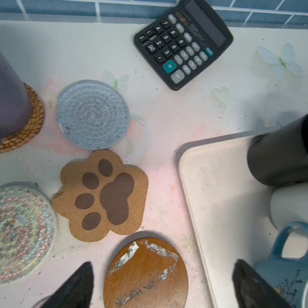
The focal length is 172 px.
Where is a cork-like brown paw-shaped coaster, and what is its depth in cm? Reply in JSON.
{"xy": [103, 194], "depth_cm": 24.1}
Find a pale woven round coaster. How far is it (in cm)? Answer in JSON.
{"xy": [5, 235], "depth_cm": 20.7}
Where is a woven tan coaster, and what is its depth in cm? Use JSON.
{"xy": [29, 125], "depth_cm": 23.9}
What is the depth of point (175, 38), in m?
0.305
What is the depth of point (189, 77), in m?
0.300
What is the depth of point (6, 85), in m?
0.183
